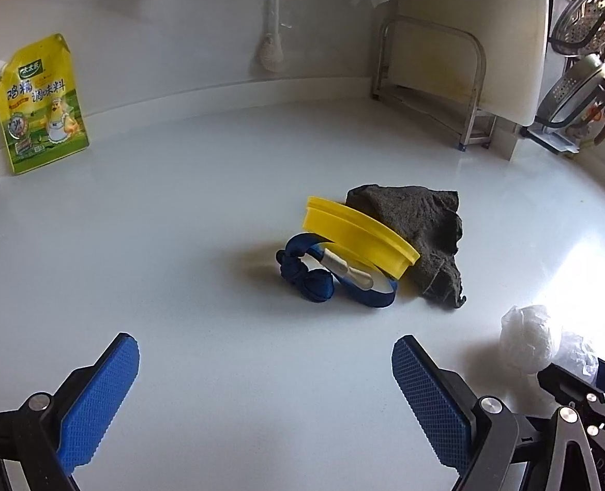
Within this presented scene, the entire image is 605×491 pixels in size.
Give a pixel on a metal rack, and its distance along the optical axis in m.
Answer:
(480, 78), 0.327 m

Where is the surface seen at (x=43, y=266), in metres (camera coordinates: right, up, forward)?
(-0.209, -0.017, 0.195)

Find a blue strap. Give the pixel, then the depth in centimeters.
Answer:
[318, 279], 19.4 centimeters

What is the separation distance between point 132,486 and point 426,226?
0.844ft

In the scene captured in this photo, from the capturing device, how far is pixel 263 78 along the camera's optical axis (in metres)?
0.44

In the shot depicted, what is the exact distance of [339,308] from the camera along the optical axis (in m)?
0.20

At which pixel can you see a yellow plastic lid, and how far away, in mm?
[359,238], 163 mm

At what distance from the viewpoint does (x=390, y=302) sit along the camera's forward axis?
196mm

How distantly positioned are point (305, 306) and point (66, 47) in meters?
0.43

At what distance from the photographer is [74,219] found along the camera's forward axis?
0.787 feet

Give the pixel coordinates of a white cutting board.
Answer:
(473,5)

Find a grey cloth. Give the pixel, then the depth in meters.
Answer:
(416, 223), 0.235 meters

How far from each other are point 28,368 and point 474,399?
0.23m

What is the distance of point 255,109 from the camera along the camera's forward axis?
1.480ft

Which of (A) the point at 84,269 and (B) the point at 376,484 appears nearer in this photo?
(B) the point at 376,484

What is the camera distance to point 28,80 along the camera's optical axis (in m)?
0.26

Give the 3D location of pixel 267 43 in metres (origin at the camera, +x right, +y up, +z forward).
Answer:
(-0.045, 0.301, 0.403)

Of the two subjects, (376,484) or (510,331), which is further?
(510,331)

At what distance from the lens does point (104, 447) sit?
4.47 inches

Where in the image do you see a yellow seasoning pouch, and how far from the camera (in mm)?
(41,106), 283 mm

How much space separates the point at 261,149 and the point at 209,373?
0.26m

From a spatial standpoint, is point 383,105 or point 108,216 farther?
point 383,105

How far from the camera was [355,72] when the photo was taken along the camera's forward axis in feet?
1.65
